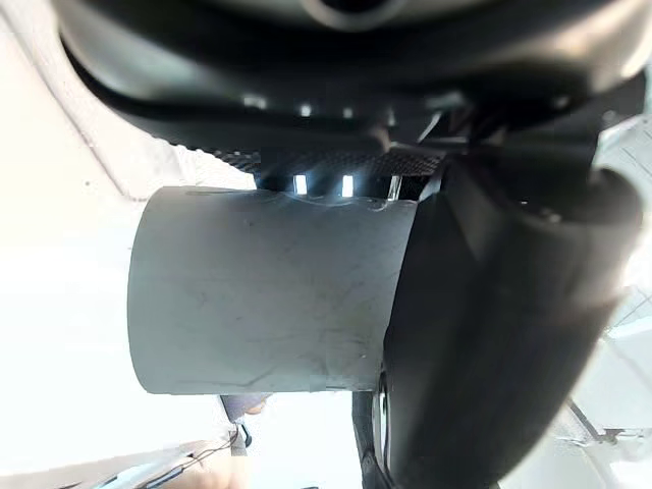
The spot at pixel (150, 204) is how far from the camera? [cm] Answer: 8.5
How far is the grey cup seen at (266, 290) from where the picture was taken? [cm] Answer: 7.9
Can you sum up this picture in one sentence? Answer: A close-up from a gripper shows a smooth grey cylindrical object beside the gripper's dark parts, against a bright, washed-out background.
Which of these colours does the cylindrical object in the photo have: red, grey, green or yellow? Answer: Grey
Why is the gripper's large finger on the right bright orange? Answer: It isn't orange; it's black.
